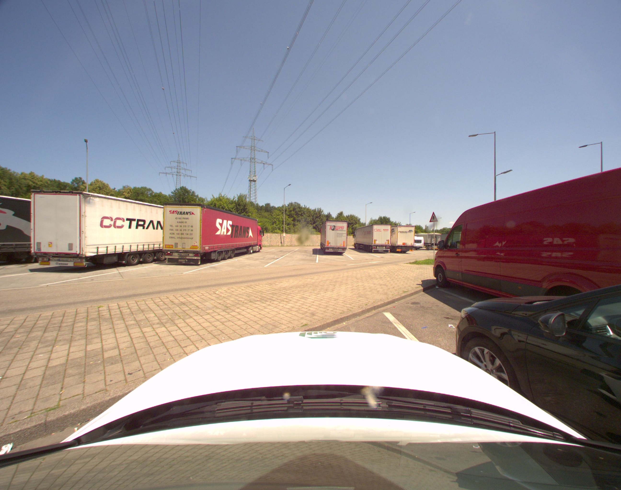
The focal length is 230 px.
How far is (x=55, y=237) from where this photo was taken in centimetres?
1149

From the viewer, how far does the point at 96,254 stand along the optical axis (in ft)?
40.1

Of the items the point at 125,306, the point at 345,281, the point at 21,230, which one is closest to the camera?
the point at 125,306

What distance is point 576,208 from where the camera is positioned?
360 cm

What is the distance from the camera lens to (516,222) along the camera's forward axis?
4.75 metres

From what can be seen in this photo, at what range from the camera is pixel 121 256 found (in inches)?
555

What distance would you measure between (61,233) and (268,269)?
401 inches

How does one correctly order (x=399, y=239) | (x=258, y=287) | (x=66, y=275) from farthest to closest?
1. (x=399, y=239)
2. (x=66, y=275)
3. (x=258, y=287)

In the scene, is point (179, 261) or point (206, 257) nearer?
point (179, 261)

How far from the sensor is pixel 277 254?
26.4 m

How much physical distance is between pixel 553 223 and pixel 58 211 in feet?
60.0

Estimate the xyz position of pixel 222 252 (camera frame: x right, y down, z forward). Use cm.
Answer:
(-741, 71, 1866)

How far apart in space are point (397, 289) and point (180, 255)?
14.1 m

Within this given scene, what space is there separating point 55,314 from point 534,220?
928cm

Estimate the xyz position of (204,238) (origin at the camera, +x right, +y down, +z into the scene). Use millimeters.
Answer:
(-7347, -337, 15518)

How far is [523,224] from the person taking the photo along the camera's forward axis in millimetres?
4556

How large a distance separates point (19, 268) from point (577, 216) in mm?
22766

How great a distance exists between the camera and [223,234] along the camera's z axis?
1847 centimetres

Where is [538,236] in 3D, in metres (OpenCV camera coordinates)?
(4.05, -0.13, 4.20)

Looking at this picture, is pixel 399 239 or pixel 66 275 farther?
pixel 399 239

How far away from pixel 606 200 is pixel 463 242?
3467mm

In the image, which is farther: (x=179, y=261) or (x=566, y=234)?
(x=179, y=261)

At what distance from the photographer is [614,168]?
3.16m
